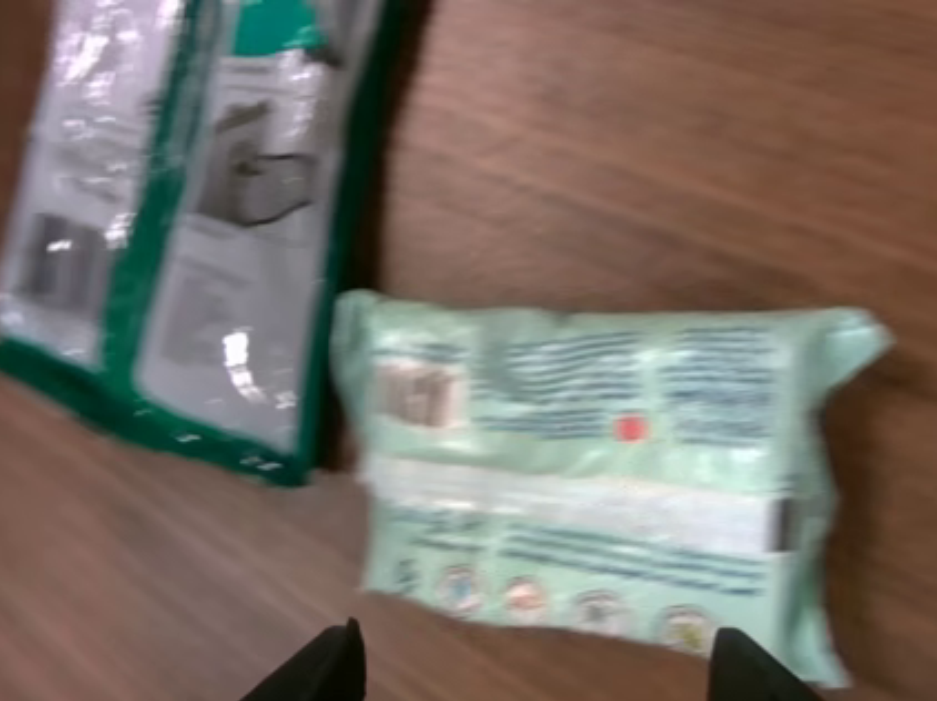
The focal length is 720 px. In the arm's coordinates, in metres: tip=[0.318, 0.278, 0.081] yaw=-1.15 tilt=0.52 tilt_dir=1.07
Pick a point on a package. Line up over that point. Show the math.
Package: at (593, 466)
Going straight down, the gripper lands at: (634, 550)
Offset right in the picture ≈ -0.009 m
Offset up in the picture ≈ 0.018 m
Picture right, in the arm's axes = (cos(yaw), sin(yaw)) = (cos(-1.15), sin(-1.15)) = (0.408, -0.913)
Picture up, in the arm's axes = (-sin(yaw), cos(yaw)) = (0.913, 0.408)
Move = offset right × picture right + offset up × picture up = -0.009 × (0.408, -0.913) + 0.018 × (0.913, 0.408) = (0.013, 0.016) m
New position = tip + move = (0.318, 0.278) + (0.013, 0.016) = (0.331, 0.294) m
Length of the move = √(0.013² + 0.016²) = 0.021 m
Lined up already (within 0.02 m)? 0.021 ≥ 0.02, so no
